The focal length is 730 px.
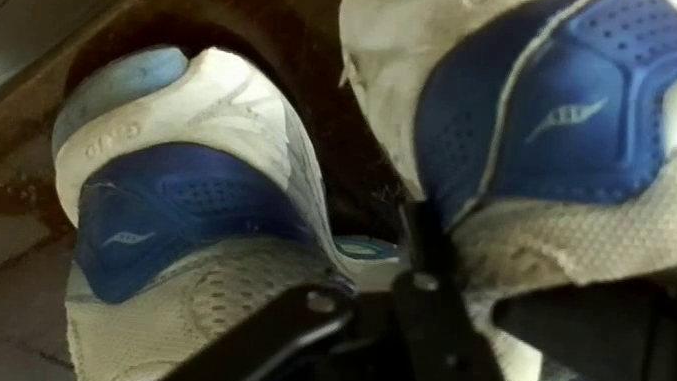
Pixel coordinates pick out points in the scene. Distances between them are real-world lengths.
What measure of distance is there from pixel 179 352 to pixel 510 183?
0.356 feet

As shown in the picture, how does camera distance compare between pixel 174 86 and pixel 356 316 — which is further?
pixel 174 86

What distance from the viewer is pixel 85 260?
213 mm

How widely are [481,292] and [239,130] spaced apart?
0.427ft

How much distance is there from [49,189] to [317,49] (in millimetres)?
127

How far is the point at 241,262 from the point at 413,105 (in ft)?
0.268

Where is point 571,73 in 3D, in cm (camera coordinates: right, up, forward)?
(4.0, 2.0, 12.6)

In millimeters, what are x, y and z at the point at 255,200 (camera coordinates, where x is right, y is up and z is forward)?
(-26, -3, 227)

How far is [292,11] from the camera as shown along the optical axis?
0.249 metres

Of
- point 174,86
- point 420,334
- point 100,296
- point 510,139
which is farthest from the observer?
point 174,86

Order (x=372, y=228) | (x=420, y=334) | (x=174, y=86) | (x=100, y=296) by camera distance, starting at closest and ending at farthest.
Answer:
(x=420, y=334), (x=100, y=296), (x=174, y=86), (x=372, y=228)

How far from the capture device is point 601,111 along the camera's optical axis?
0.122m

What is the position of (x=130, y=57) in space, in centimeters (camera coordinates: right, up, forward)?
(-6.9, 4.4, 24.0)

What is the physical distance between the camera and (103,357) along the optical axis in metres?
0.200

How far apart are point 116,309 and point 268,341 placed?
10.4 cm

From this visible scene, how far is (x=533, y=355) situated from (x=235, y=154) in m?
0.127

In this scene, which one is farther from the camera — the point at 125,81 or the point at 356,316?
the point at 125,81

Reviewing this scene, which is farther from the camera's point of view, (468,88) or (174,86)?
(174,86)

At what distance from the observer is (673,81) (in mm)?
124

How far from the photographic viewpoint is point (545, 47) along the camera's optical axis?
13.0 cm

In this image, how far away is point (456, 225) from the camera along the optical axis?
13.6 centimetres

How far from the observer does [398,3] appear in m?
0.152

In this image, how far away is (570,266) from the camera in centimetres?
11.9
